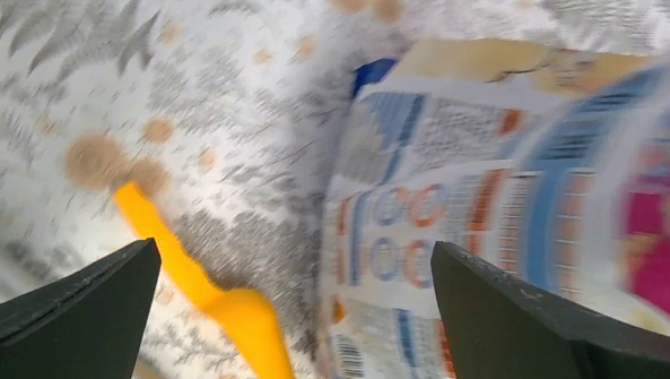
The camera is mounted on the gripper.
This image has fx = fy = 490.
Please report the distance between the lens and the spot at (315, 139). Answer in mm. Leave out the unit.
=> 432
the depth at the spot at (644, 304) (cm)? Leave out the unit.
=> 15.9
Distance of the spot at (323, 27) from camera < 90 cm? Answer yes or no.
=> yes
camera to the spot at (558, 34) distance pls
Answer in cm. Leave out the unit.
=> 52.1
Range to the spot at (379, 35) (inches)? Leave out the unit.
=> 17.8
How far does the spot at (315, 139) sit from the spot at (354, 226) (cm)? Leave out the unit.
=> 13.9
